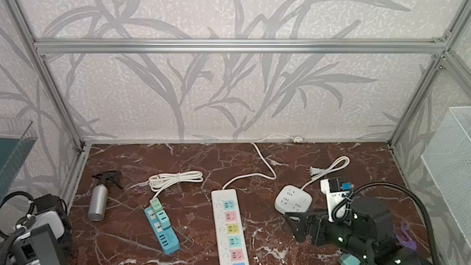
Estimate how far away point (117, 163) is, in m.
1.20
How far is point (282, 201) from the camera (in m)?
1.05
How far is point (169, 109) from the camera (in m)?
1.18
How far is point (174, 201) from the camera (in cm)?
108.4
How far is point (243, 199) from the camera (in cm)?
108.6
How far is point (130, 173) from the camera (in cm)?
116.0
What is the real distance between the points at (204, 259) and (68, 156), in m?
0.67
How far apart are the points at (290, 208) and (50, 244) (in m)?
0.71
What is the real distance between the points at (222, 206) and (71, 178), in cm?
57.7
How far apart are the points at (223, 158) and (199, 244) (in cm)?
35.3
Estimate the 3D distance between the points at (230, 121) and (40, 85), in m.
0.64
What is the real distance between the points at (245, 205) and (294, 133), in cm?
38.8
